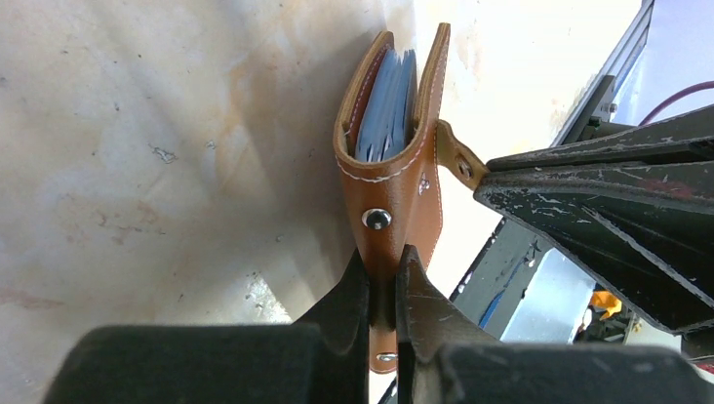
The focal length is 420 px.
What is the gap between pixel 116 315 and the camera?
103mm

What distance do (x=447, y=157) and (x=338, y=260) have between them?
5.7 cm

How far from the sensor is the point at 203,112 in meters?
0.10

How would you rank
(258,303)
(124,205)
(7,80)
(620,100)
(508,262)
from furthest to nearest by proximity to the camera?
(620,100) > (508,262) > (258,303) > (124,205) > (7,80)

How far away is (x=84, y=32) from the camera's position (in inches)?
3.26

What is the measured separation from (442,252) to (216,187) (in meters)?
0.15

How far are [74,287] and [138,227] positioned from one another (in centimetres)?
1.7

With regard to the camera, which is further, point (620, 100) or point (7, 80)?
point (620, 100)

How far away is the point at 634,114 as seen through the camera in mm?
654

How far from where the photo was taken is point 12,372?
90mm

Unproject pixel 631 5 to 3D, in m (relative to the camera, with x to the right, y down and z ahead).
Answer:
(0.313, -0.225, 0.455)

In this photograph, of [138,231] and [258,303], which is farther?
[258,303]

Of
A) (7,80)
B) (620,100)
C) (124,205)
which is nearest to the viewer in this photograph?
(7,80)

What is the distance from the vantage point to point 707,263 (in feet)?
0.39

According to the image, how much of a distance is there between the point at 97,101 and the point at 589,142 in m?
0.13

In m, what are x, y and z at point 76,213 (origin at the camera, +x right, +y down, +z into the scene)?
(-0.058, 0.002, 0.090)

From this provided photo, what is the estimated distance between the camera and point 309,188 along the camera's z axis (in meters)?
0.14

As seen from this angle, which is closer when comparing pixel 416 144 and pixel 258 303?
pixel 416 144

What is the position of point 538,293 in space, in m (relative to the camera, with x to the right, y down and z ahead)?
(0.193, 0.096, 0.432)

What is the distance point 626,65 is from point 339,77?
1.727 ft

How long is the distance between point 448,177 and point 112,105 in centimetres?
15.9

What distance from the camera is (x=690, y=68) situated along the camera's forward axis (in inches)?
22.14

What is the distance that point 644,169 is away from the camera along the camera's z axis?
0.11 m
